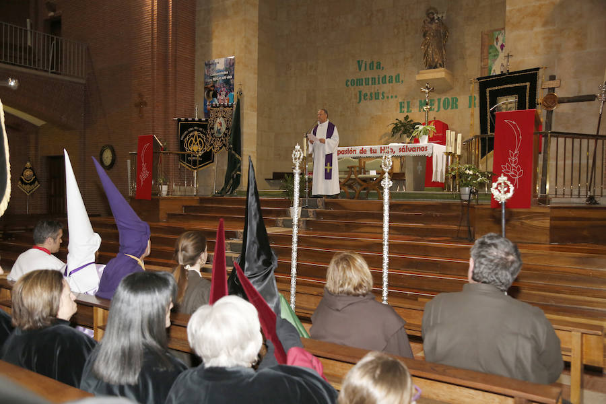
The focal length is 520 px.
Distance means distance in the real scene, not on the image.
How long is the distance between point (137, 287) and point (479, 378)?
1.39 meters

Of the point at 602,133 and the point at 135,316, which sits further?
the point at 602,133

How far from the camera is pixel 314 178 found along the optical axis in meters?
9.18

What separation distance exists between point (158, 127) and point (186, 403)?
1132cm

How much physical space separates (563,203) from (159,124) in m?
8.87

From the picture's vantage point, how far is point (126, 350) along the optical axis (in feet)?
6.15

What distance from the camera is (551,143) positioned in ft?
27.7

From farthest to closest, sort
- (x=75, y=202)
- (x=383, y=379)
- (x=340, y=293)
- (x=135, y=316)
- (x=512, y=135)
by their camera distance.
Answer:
(x=512, y=135) > (x=75, y=202) > (x=340, y=293) > (x=135, y=316) > (x=383, y=379)

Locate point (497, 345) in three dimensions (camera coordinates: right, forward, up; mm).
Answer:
(810, 2162, -596)

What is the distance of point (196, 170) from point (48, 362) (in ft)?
31.7

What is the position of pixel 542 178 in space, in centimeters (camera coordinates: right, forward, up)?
(337, 730, 33)

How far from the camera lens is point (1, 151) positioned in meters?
1.99

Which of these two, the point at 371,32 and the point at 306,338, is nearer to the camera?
the point at 306,338

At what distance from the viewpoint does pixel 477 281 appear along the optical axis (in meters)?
2.31

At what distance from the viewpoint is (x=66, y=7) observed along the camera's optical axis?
572 inches

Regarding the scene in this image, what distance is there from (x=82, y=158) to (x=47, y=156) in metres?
1.82

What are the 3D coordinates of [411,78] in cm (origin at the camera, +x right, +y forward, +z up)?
(276, 1316, 314)

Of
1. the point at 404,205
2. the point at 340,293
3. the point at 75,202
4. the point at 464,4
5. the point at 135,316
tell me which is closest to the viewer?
the point at 135,316

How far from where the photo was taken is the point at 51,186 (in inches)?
603

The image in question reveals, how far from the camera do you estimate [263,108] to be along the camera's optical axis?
575 inches

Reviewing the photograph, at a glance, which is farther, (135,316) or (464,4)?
(464,4)

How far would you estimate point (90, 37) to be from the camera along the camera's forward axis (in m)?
14.0

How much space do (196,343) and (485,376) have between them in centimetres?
120
